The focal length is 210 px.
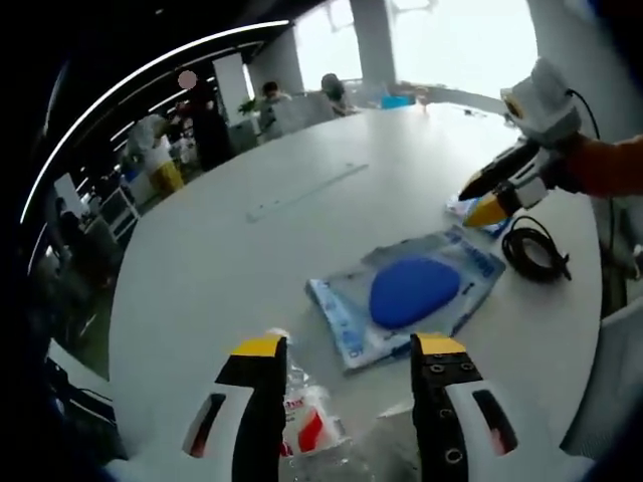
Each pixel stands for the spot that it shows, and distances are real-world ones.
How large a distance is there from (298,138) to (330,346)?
2.738 ft

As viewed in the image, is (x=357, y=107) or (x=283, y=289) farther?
(x=357, y=107)

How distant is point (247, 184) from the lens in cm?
52.5

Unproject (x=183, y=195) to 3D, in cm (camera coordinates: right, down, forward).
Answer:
(-59.1, -19.5, 61.3)

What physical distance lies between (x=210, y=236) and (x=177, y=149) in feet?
9.76

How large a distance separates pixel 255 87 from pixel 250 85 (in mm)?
155

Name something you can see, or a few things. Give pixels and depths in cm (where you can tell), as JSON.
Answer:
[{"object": "white round table", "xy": [251, 261], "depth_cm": 30.4}, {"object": "red label", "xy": [311, 433]}, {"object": "coiled black cable", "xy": [532, 246]}, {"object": "long white power strip", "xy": [306, 191], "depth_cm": 43.2}]

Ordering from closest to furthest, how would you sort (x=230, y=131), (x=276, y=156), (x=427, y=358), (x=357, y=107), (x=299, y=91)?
1. (x=427, y=358)
2. (x=276, y=156)
3. (x=357, y=107)
4. (x=230, y=131)
5. (x=299, y=91)

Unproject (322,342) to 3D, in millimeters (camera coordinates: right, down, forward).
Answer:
(-21, 98, 204)

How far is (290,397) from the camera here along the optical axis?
0.12m

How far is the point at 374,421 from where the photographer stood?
0.458ft

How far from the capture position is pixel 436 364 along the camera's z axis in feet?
0.25

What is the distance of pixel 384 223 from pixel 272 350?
0.27 metres

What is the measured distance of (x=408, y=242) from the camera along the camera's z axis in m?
0.27

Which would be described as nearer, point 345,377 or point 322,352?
point 345,377

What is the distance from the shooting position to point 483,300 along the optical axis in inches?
7.95

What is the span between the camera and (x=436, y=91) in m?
1.81

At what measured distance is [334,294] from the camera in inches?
8.80
